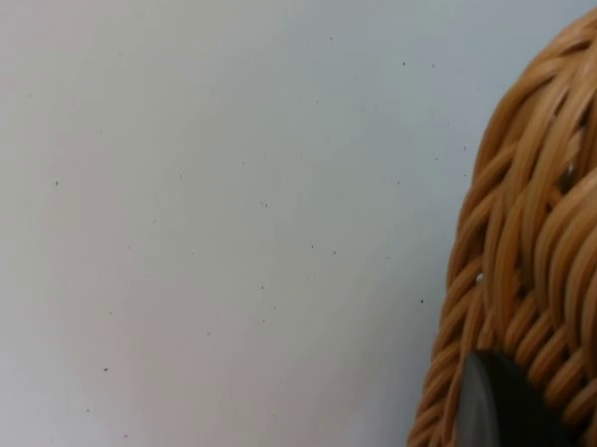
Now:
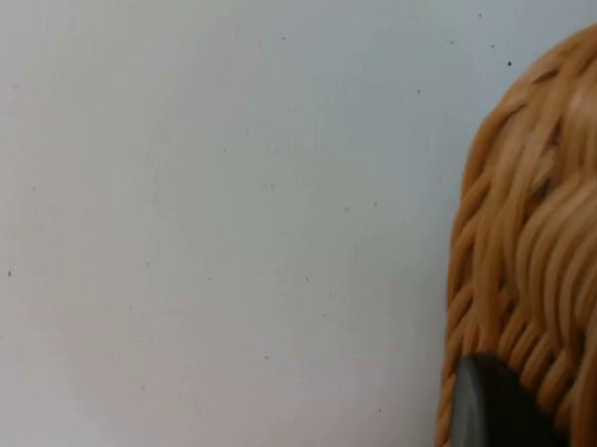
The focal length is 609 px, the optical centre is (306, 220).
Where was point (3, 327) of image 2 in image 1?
[19, 226]
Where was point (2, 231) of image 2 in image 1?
[50, 156]
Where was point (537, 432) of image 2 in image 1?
on the gripper
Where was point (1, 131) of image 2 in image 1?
[82, 86]
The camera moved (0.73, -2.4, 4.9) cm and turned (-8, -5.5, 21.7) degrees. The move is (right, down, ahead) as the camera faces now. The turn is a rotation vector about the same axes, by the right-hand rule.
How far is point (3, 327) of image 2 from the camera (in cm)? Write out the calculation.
In image 1: (19, 226)
Lens distortion: small
With the camera's turn undone = (19, 226) rotated by (8, 5.5, -21.7) degrees = (93, 235)
Disparity in y = 235 - 327 = -92 px
Pixels from centre = 235 - 220 = 15 px
Depth = (focal length × move down - pixels from centre × move ahead) / disparity = (609 × (-2.4) - 15 × 4.9) / (-92) = (-1461.6 - 73.5) / (-92) = -1535.1 / (-92) = 16.7 cm
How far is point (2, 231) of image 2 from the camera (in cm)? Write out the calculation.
In image 1: (50, 156)
Lens distortion: small
With the camera's turn undone = (50, 156) rotated by (8, 5.5, -21.7) degrees = (91, 162)
Disparity in x = 91 - 2 = 89 px
Pixels from centre = 91 - 306 = -215 px
Depth = (focal length × move right - pixels from centre × move ahead) / disparity = (609 × 0.73 - (-215) × 4.9) / 89 = (444.57 - (-1053.5)) / 89 = 1498.07 / 89 = 16.8 cm
